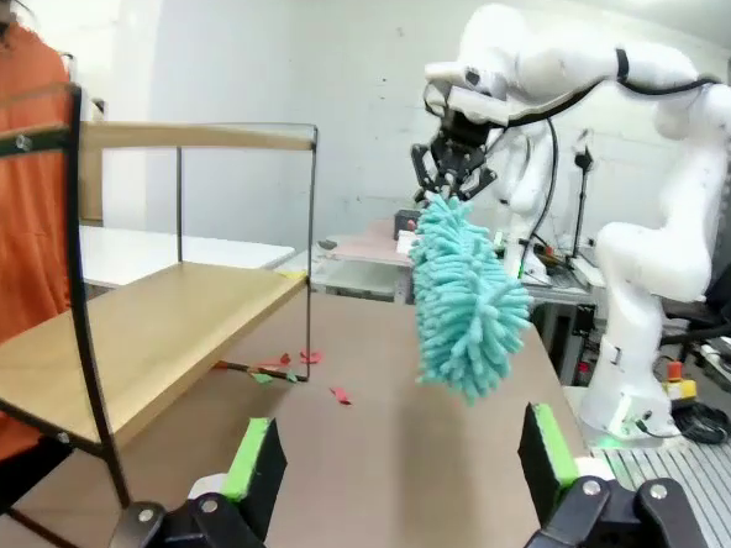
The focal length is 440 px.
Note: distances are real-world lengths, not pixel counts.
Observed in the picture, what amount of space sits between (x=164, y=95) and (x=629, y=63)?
1.928 meters

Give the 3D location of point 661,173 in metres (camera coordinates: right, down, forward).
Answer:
(2.438, -0.873, 3.075)

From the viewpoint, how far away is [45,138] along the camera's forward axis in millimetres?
177

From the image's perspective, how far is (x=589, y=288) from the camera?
181.8cm

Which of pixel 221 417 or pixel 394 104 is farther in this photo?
pixel 394 104

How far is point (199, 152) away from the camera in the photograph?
223.1 centimetres

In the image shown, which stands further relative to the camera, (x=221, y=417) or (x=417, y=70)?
(x=417, y=70)

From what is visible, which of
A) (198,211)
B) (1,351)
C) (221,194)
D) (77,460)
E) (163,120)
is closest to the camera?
(1,351)

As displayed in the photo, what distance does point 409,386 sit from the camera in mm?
641

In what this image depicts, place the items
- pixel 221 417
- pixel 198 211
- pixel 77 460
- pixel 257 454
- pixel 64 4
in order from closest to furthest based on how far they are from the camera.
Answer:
pixel 257 454, pixel 77 460, pixel 221 417, pixel 198 211, pixel 64 4

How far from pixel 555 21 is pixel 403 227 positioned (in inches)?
93.60

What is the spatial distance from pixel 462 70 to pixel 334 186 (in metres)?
3.023

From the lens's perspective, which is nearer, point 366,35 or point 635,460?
point 635,460

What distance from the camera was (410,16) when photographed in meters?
3.106

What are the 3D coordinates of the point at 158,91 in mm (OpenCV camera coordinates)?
(-943, -843, 1780)

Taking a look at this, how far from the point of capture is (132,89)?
5.576ft

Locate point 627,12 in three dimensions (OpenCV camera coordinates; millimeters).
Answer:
(2109, -2175, 2754)

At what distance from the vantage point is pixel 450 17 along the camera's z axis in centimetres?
306.9

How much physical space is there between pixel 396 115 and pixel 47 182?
9.897ft

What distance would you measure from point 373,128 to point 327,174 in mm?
512

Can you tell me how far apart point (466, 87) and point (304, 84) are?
3.133 metres

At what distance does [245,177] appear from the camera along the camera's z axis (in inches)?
110.72

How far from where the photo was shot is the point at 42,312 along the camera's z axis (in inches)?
22.71
